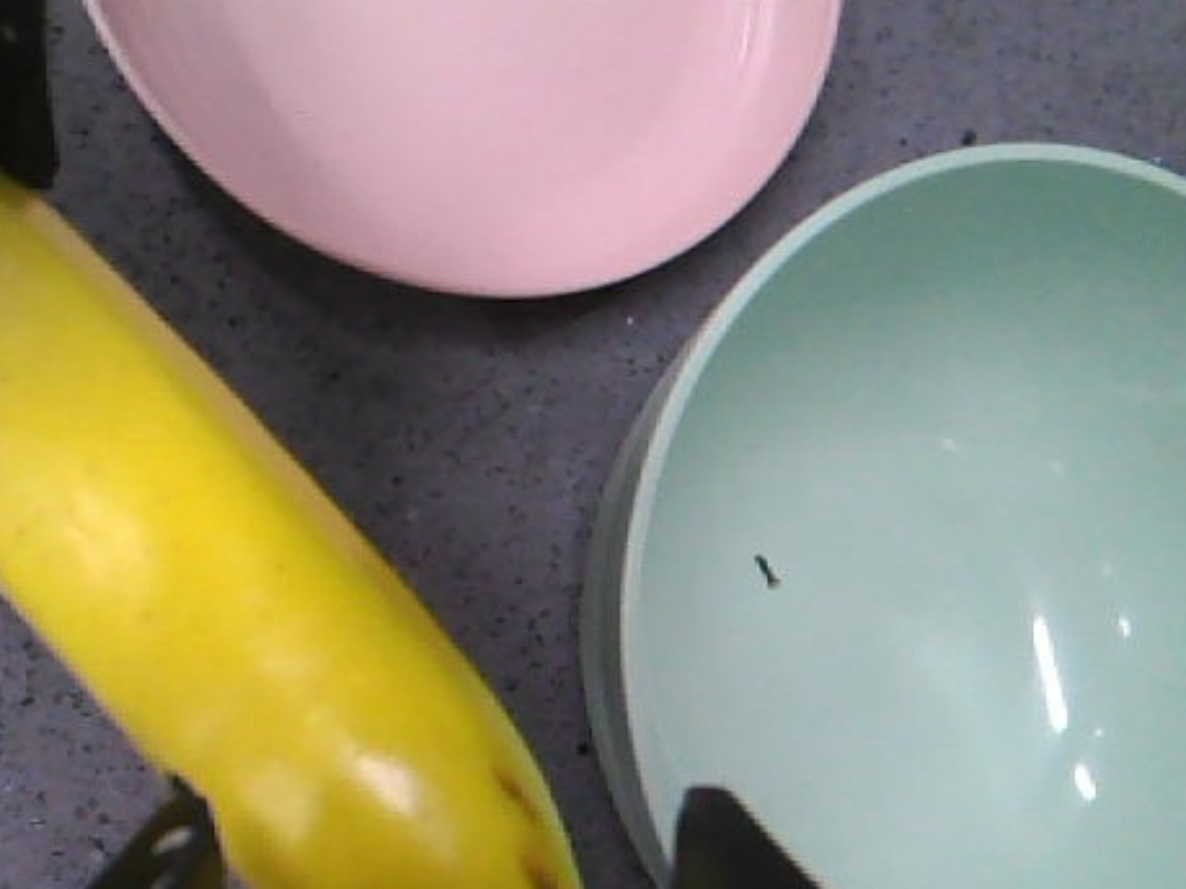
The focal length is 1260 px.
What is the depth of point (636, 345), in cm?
33.3
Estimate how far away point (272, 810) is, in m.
0.144
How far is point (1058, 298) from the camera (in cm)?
29.2
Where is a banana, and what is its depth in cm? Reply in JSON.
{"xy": [156, 510], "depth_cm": 14.8}
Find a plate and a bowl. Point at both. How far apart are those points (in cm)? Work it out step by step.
Plate: at (466, 73), depth: about 32.1 cm
Bowl: at (959, 587), depth: about 34.0 cm
Offset in the image plane: about 18.6 cm
Depth offset = 34.0 - 32.1 = 1.9 cm
Straight-line distance = sqrt(offset in the image plane^2 + depth offset^2) = sqrt(18.6^2 + 1.9^2) = 18.7 cm
